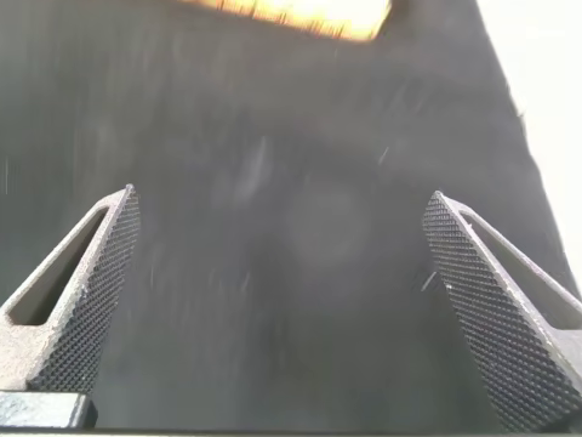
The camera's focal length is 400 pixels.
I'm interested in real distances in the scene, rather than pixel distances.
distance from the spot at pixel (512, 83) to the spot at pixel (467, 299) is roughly 35 centimetres
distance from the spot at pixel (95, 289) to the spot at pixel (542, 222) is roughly 31 centimetres
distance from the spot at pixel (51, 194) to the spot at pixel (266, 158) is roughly 14 centimetres
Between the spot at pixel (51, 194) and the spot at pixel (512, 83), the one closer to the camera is the spot at pixel (51, 194).
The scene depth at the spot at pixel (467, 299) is 11 centimetres.
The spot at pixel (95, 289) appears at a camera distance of 9 centimetres.
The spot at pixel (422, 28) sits 41 centimetres from the camera.
